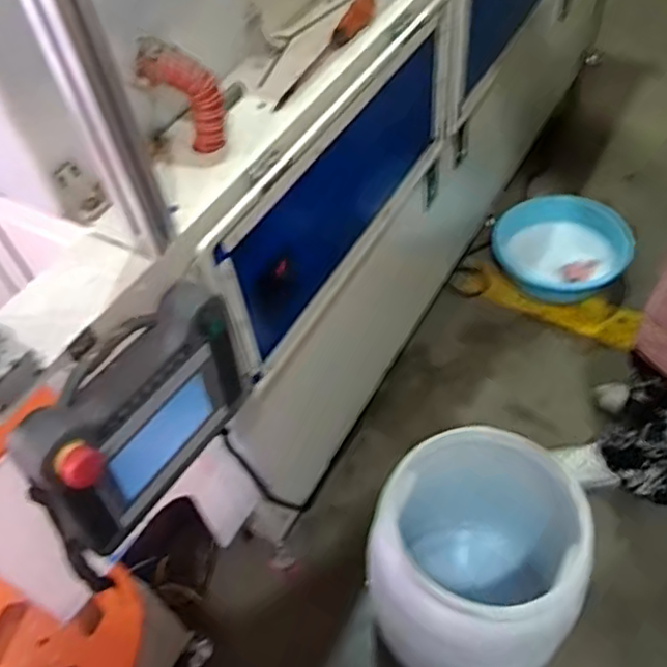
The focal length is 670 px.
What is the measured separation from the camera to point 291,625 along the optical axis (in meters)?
1.38

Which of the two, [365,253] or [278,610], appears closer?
[365,253]

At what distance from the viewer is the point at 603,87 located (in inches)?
87.31

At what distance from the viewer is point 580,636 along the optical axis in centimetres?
126.1

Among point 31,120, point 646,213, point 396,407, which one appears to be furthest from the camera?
point 646,213

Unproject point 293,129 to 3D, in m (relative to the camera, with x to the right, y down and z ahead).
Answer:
(-0.054, -0.276, 0.903)

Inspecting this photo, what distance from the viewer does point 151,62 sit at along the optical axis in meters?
0.81

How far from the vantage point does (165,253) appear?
2.529 feet

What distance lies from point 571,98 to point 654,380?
142.1cm

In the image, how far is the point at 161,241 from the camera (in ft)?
2.53

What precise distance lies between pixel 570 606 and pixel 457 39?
98.0 centimetres

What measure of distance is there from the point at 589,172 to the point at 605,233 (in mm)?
516

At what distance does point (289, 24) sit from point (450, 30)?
0.30 m

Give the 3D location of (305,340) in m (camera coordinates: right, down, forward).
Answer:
(-0.049, 0.011, 1.137)

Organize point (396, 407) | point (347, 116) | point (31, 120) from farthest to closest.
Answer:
point (396, 407)
point (347, 116)
point (31, 120)

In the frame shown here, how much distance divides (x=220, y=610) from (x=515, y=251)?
1190mm

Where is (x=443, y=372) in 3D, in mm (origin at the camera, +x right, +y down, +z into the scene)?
(287, 101, 1733)

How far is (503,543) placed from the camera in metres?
1.38

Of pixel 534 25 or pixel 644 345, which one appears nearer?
pixel 644 345

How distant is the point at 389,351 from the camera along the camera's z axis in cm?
162.5

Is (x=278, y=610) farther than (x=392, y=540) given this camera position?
Yes

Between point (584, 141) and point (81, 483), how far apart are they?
2.11 metres

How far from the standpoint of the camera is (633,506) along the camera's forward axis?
1.38 m
